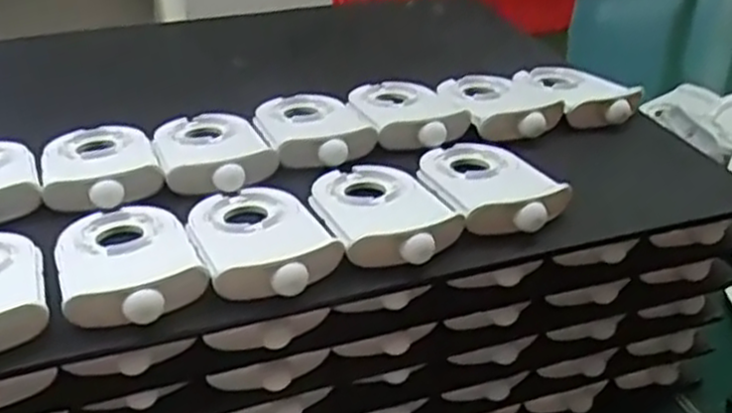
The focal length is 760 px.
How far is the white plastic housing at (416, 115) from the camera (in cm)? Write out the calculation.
Opposite edges: (359, 111), (469, 111)
Real size ≈ 6.7 cm
Size in pixels = 469 - 359 = 110 px
Depth = focal length × real size / size in pixels = 760 × 6.7 / 110 = 46.3 cm
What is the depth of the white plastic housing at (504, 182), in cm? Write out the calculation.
Opposite edges: (423, 154), (546, 223)
Real size ≈ 7.2 cm
Size in pixels = √((546 - 423)² + (223 - 154)²) = 141 px
Depth = focal length × real size / size in pixels = 760 × 7.2 / 141 = 38.8 cm
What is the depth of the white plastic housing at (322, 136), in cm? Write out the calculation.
Opposite edges: (261, 133), (373, 126)
Real size ≈ 6.5 cm
Size in pixels = √((373 - 261)² + (133 - 126)²) = 112 px
Depth = focal length × real size / size in pixels = 760 × 6.5 / 112 = 44.1 cm
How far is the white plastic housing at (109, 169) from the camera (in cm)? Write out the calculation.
Opposite edges: (41, 168), (161, 169)
Real size ≈ 6.3 cm
Size in pixels = √((161 - 41)² + (169 - 168)²) = 120 px
Depth = focal length × real size / size in pixels = 760 × 6.3 / 120 = 39.9 cm
